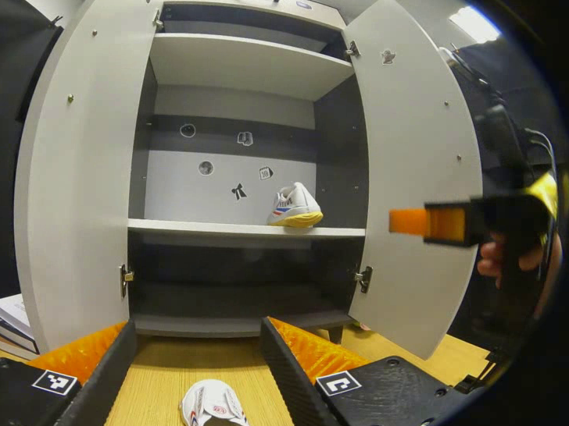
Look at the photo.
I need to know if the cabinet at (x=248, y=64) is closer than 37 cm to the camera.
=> no
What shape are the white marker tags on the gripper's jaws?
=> They are four-sided and flat, like squares seen at an angle.
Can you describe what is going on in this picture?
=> An open cabinet with pale doors stands on a wooden surface, with a white and yellow shoe resting on one of its shelves. Another white shoe sits in front, between the black and orange jaws of a gripper. On the right, a hand holds another black device with an orange tip.
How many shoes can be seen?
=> Two
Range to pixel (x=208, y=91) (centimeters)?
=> 58.0 cm
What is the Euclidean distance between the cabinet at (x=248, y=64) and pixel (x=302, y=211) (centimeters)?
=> 38.8 cm
